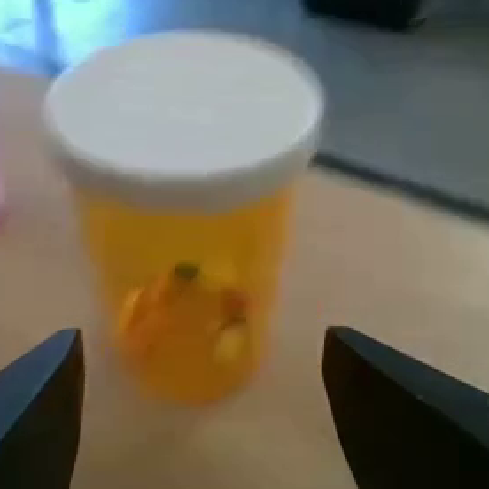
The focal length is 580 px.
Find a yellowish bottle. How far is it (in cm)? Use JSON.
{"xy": [185, 116], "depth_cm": 9.0}
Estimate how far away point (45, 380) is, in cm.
8.2
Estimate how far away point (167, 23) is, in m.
2.52
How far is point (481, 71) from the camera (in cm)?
214.4
